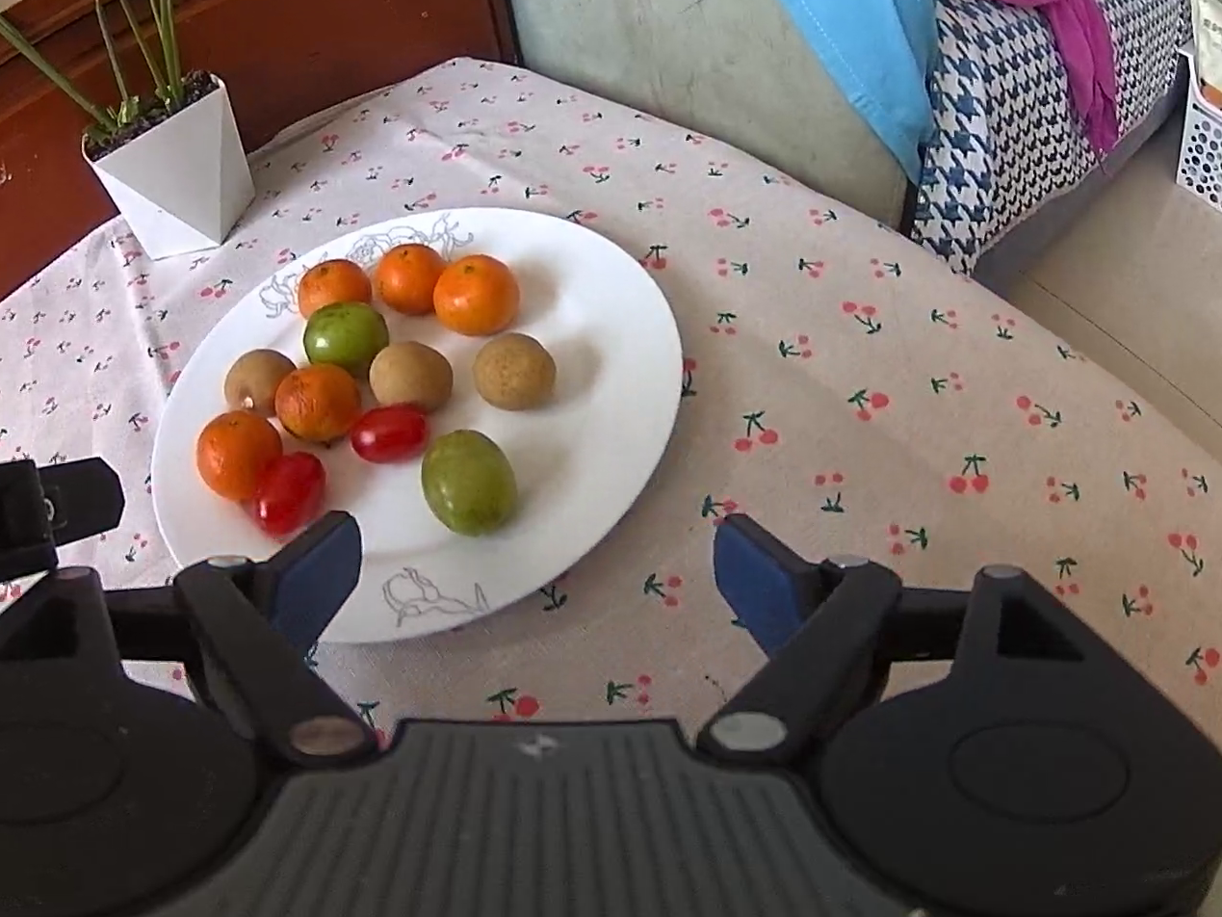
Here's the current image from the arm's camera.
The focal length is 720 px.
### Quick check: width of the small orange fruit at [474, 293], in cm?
about 3.2 centimetres

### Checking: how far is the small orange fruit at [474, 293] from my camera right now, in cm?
about 26.2 centimetres

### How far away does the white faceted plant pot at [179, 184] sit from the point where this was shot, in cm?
about 35.0 centimetres

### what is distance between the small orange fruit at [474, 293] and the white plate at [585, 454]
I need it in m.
about 0.077 metres

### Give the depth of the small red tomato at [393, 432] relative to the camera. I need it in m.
about 0.231 metres

